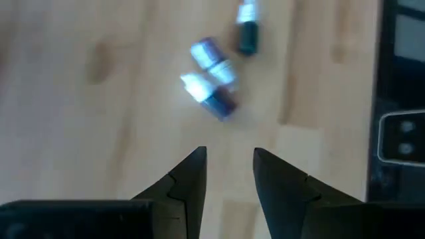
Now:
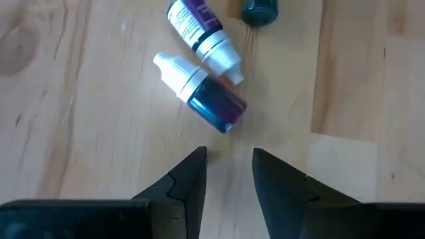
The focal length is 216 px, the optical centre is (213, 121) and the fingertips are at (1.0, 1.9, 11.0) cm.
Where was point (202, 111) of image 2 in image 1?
[210, 108]
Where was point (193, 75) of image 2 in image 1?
[206, 87]
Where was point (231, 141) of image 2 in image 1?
[227, 129]
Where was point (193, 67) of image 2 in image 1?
[207, 82]
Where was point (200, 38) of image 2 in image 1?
[212, 65]
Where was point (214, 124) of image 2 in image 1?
[216, 117]
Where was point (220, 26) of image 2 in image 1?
[224, 58]
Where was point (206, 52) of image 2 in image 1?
[215, 73]
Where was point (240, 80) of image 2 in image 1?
[235, 90]
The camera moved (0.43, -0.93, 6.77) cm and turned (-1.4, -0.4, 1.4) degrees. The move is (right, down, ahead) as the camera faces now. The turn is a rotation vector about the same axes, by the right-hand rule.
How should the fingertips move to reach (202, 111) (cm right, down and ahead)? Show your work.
Match in image 1: (210, 108)
Lens distortion: small
With the camera's turn undone = (210, 108) rotated by (1.4, 0.4, -1.4) degrees = (211, 103)
Shift in x = 211 - 202 = 9 px, too small to triangulate
Estimated depth ≈ 9.7 cm
Right of the camera = (x - centre x) · depth / focal length = (202 - 213) · 9.7 / 216 = -0.5 cm
Down from the camera = (y - centre y) · depth / focal length = (111 - 121) · 9.7 / 216 = -0.4 cm
From the fingertips = (right, down, depth) - fingertips = (-0.5, -0.4, 9.7) - (1.0, 1.9, 11.0) = (-1.5, -2.3, -1.3) cm
Between the fingers? no
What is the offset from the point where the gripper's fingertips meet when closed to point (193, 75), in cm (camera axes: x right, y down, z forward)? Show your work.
Match in image 1: (206, 87)
Lens distortion: small
With the camera's turn undone = (206, 87) rotated by (1.4, 0.4, -1.4) degrees = (207, 82)
Shift in x = 207 - 193 = 14 px
Pixels from centre = 207 - 213 = -6 px
Depth = (focal length · move right - pixels from centre · move ahead) / shift = (216 · 0.43 - (-6) · 6.77) / 14 = (92.88 - (-40.62)) / 14 = 133.5 / 14 = 9.5 cm
Right of the camera = (x - centre x) · depth / focal length = (193 - 213) · 9.5 / 216 = -0.9 cm
Down from the camera = (y - centre y) · depth / focal length = (75 - 121) · 9.5 / 216 = -2.0 cm
From the fingertips = (right, down, depth) - fingertips = (-0.9, -2.0, 9.5) - (1.0, 1.9, 11.0) = (-1.9, -3.9, -1.5) cm
Between the fingers? no
